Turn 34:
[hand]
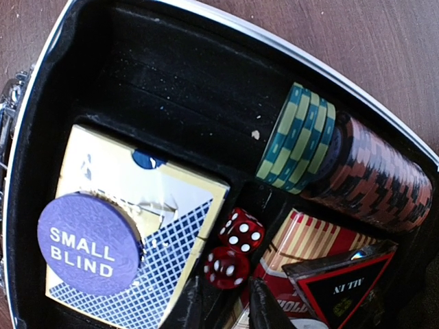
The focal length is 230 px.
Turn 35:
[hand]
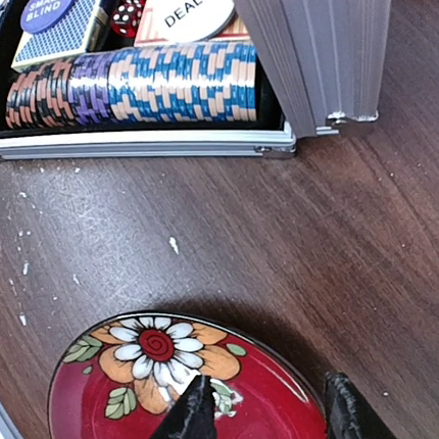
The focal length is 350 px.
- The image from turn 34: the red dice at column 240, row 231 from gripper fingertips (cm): 3
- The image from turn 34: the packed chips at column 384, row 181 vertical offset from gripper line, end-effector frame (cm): up by 5
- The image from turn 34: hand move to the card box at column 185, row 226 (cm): left by 2, up by 3, forward by 1
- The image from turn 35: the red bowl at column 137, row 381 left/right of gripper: left
